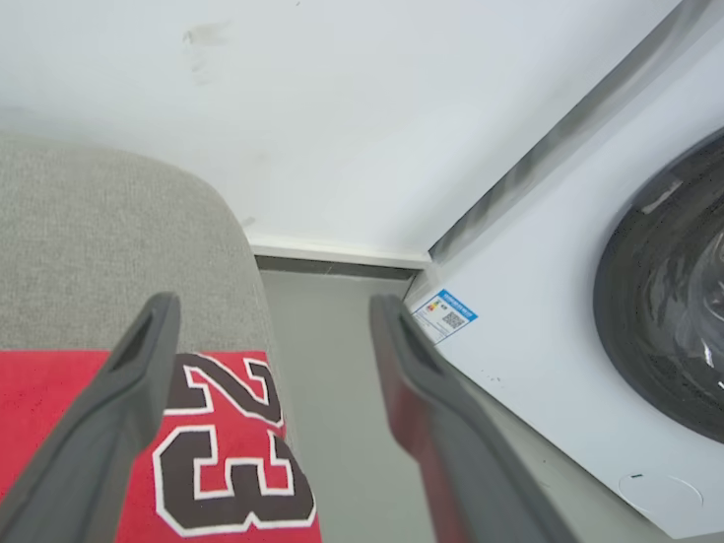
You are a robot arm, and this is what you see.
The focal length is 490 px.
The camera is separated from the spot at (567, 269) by 72.0 cm.
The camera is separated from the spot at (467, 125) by 65.8 cm.
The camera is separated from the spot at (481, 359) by 88.0 cm.
